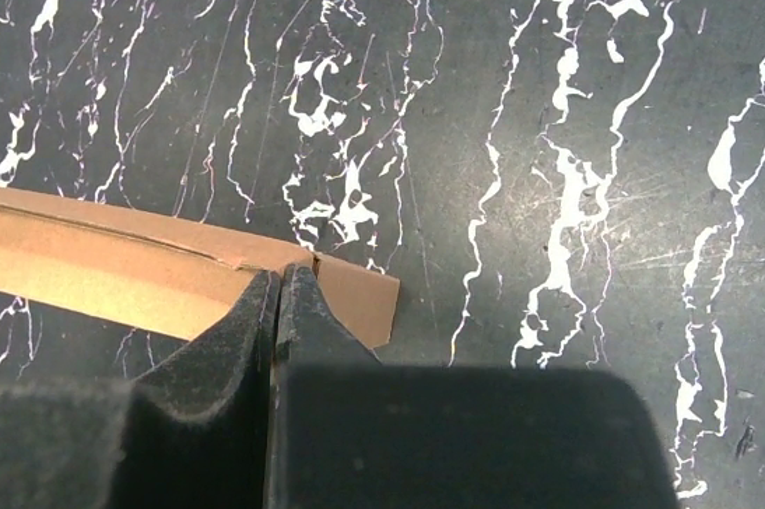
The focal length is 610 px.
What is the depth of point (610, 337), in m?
0.26
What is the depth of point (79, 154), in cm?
35.4
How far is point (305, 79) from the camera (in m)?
0.31
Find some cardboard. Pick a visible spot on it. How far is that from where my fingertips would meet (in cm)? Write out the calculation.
Where the fingertips would meet: pixel (281, 281), depth ~ 14.9 cm
Cardboard: pixel (148, 271), depth ~ 17.8 cm
Ahead = object depth - fingertip depth = 17.8 - 14.9 = 2.9 cm
Right of the fingertips ~ -4.0 cm
Down from the fingertips ~ 0.1 cm
Total distance = sqrt(ahead**2 + right**2 + down**2) = sqrt(2.9**2 + (-4.0)**2 + 0.1**2) = 4.9 cm
